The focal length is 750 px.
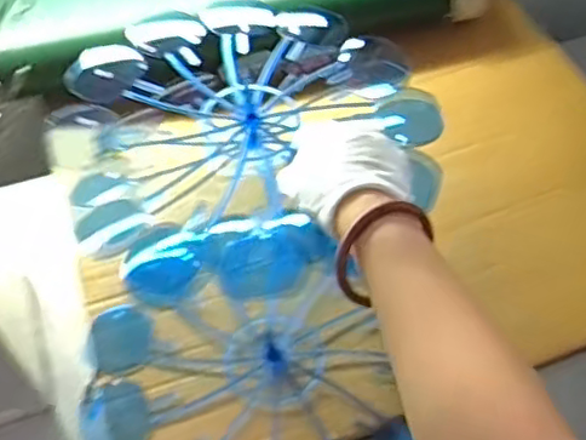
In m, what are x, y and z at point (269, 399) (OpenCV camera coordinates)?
(-0.019, 0.149, 0.640)

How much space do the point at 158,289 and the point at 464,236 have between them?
30.0 centimetres

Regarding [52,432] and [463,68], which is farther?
[463,68]

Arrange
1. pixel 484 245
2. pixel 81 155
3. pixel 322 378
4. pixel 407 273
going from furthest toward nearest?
1. pixel 81 155
2. pixel 484 245
3. pixel 322 378
4. pixel 407 273

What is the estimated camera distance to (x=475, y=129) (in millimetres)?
806

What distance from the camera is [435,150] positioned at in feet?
2.65

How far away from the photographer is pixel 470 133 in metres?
0.81

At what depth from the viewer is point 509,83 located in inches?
32.17

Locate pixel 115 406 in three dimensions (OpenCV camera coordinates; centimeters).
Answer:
(-14.7, 15.5, 64.8)

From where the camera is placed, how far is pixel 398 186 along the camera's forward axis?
541 millimetres

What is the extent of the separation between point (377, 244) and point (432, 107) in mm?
217

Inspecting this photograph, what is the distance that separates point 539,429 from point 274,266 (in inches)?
13.57

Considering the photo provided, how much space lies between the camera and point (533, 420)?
1.228 feet

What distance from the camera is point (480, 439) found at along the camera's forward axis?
0.40m

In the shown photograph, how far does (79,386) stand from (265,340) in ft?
0.56

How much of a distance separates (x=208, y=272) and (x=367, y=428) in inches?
7.48

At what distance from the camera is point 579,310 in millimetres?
678

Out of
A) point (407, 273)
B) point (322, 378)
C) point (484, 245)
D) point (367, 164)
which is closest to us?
point (407, 273)

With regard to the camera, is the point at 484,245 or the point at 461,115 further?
the point at 461,115

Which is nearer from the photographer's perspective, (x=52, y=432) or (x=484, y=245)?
(x=52, y=432)

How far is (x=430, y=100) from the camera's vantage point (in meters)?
0.66

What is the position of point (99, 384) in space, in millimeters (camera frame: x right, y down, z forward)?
(-167, 142, 672)

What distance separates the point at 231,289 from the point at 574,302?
1.024 feet
